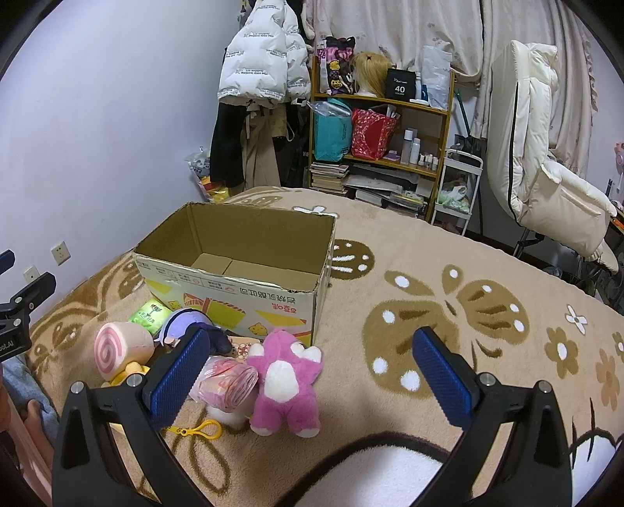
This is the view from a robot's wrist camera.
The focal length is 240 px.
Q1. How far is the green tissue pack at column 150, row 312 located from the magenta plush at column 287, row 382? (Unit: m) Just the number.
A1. 0.212

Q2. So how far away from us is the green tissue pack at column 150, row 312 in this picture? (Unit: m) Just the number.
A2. 0.270

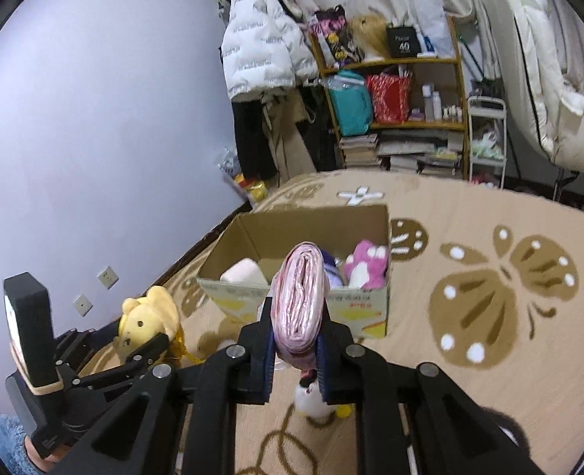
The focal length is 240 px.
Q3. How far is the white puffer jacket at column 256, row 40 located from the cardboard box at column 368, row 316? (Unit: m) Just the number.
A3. 1.075

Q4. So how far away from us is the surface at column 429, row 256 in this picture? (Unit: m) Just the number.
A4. 0.353

